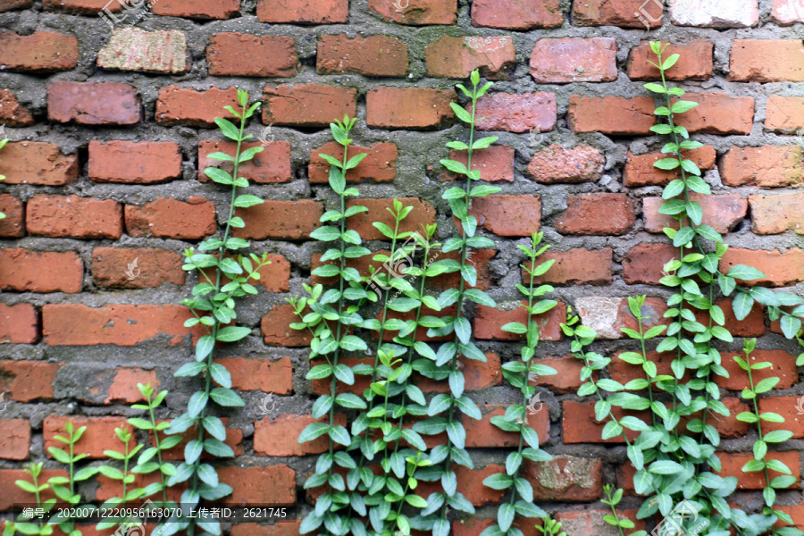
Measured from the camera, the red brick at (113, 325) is 69.0 centimeters away.
